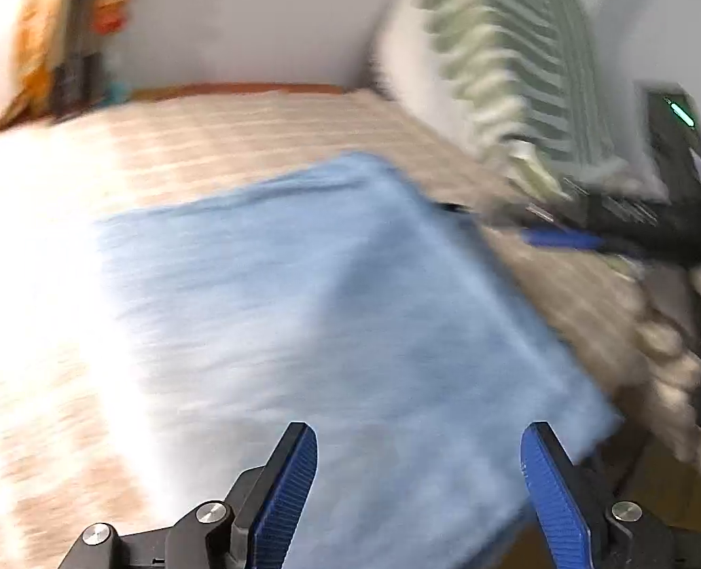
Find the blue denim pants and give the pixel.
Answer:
(333,333)

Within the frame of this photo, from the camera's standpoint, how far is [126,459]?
0.565ft

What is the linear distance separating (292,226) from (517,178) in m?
0.461

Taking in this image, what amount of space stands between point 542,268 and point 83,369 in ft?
1.429

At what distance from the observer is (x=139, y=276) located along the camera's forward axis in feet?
0.699

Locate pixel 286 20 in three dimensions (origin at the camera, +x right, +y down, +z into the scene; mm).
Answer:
(-111, -394, 531)

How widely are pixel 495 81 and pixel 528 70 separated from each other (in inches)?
4.48

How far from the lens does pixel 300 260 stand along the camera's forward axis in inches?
9.19

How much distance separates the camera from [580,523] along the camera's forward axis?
2.50 inches

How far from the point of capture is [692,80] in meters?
0.783

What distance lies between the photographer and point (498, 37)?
55.2 cm

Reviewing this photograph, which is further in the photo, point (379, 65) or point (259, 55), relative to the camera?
point (379, 65)

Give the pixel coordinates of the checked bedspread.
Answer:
(20, 292)

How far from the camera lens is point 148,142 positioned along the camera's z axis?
0.404 metres

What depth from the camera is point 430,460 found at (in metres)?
0.173

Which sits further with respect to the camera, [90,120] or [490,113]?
[490,113]

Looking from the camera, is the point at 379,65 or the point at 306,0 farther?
the point at 379,65

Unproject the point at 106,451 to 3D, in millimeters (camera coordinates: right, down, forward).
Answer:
(-127, 78, 172)

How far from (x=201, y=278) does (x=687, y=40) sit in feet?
4.348
